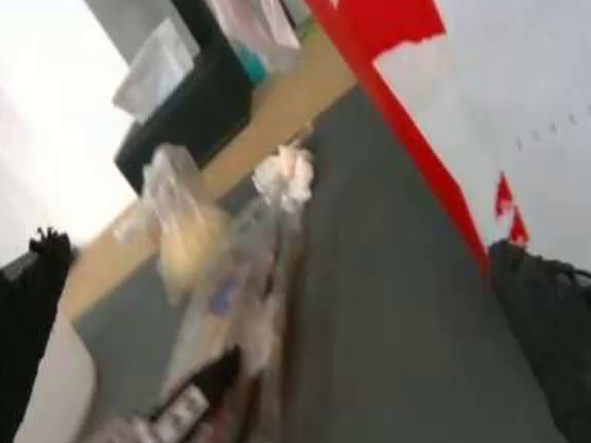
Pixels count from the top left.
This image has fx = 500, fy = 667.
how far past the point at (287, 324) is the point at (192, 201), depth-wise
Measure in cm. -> 11.5 cm
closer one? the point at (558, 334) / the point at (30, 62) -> the point at (558, 334)
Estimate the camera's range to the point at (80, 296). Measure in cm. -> 81.0 cm
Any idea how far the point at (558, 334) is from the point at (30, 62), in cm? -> 98.0 cm
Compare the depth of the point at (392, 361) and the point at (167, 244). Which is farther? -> the point at (167, 244)
